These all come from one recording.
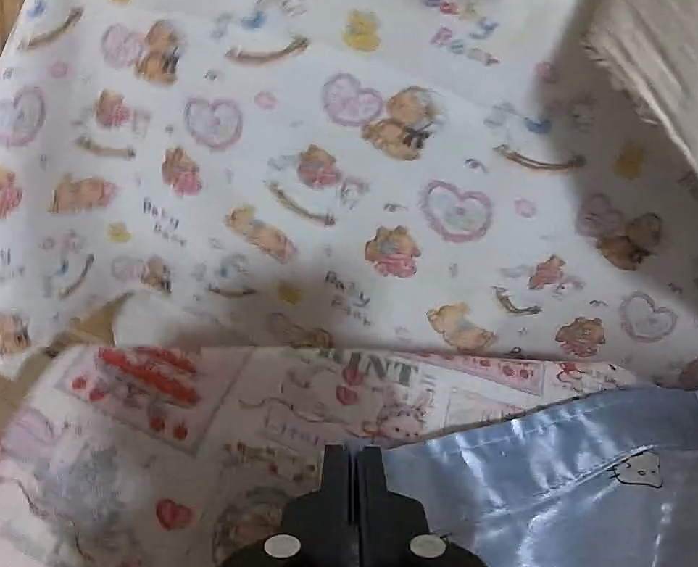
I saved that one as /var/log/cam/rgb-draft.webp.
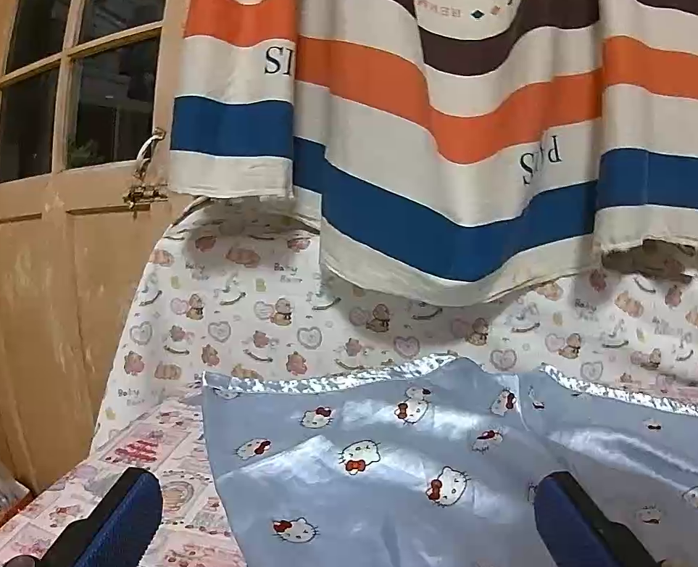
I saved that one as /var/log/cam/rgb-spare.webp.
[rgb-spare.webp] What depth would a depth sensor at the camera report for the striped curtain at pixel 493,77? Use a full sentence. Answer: Seen from the camera, the striped curtain at pixel 493,77 lies at a depth of 46.2 cm.
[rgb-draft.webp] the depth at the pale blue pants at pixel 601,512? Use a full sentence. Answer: Looking through the camera, the pale blue pants at pixel 601,512 are about 13.8 cm away.
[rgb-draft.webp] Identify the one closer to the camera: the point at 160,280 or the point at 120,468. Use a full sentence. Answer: Between the point at 160,280 and the point at 120,468, the one more in the foreground is the point at 120,468.
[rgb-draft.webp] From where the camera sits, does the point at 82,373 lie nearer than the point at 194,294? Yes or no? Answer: yes
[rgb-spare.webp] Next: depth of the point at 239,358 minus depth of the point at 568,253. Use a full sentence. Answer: The distance from the camera to the point at 239,358 exceeds that to the point at 568,253 by 9.5 cm.
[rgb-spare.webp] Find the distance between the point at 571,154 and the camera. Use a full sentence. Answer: From the lens, the point at 571,154 is about 48.0 cm away.
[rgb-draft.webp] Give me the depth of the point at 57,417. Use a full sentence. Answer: In camera coordinates, the point at 57,417 has a depth of 11.2 cm.
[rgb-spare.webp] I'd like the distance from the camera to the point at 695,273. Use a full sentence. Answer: As far as I can tell, the point at 695,273 is 48.4 cm from the camera.
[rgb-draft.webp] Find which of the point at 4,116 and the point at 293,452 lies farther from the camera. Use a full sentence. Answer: Between the point at 4,116 and the point at 293,452, the one lying at greater depth is the point at 4,116.
